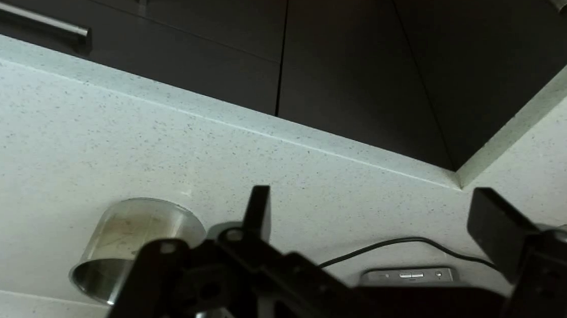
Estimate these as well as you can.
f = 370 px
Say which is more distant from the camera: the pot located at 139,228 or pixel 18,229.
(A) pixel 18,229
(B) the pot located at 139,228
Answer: A
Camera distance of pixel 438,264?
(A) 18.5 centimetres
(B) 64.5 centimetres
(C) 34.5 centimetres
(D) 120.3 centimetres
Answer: B
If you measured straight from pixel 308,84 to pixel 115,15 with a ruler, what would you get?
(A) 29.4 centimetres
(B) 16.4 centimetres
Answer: A
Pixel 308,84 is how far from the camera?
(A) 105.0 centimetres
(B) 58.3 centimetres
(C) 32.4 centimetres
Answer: B
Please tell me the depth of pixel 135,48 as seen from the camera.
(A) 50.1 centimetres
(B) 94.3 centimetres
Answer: A
